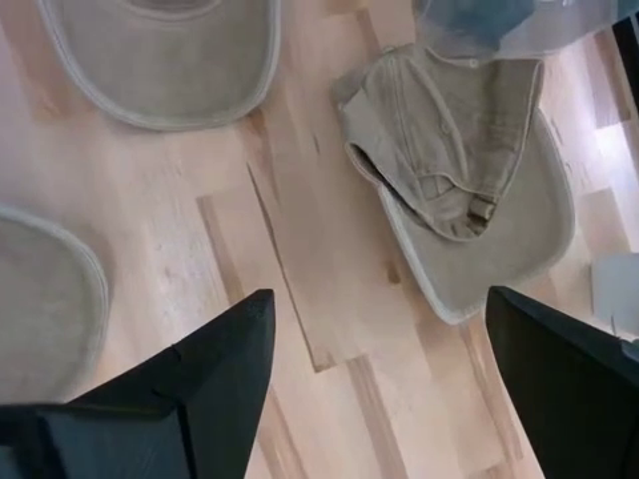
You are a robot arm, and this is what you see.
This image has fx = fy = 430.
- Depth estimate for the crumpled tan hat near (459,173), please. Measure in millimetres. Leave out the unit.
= 350
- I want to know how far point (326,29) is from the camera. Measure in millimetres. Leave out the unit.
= 352
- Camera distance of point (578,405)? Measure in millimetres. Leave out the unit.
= 68
